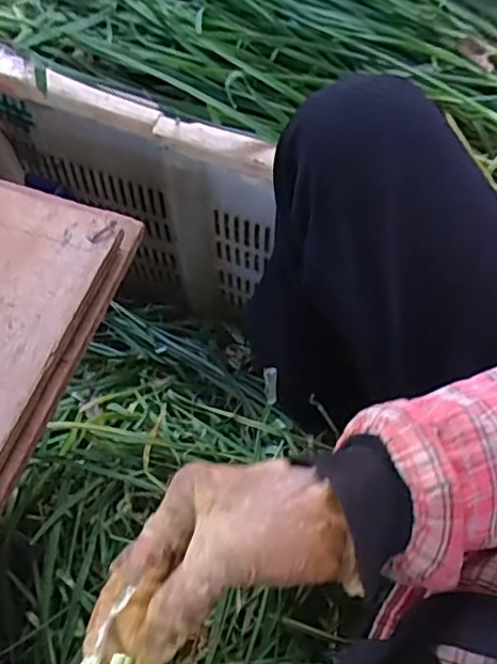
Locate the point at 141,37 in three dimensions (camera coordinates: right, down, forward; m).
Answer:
(-0.093, -0.255, 0.613)

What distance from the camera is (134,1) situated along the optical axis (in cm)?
62.4

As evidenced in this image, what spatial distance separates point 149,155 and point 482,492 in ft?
1.444

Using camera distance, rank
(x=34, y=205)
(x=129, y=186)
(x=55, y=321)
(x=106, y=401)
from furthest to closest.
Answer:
(x=129, y=186)
(x=106, y=401)
(x=34, y=205)
(x=55, y=321)

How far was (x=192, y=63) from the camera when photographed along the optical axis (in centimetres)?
59.6

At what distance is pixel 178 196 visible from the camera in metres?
0.652

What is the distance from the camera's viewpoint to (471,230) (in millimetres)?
423

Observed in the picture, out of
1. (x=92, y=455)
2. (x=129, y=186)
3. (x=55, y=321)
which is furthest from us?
(x=129, y=186)

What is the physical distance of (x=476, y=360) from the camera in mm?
432

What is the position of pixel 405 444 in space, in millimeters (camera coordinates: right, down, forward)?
(70, 51, 278)

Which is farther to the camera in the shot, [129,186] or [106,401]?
[129,186]

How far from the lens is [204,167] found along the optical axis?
1.902ft

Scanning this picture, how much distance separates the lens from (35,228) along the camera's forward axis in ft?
1.488

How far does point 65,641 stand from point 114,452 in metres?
0.161

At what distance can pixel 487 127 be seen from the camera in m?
0.621

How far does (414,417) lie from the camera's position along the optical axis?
0.292 metres

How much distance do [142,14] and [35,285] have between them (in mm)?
315

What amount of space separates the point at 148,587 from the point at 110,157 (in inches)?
18.57

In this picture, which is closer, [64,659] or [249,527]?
[249,527]

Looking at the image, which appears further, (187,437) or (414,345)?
(187,437)

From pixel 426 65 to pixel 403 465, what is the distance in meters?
0.463

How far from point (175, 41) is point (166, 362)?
299mm

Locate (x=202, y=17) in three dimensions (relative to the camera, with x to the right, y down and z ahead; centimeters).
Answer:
(-3.9, -27.1, 61.0)
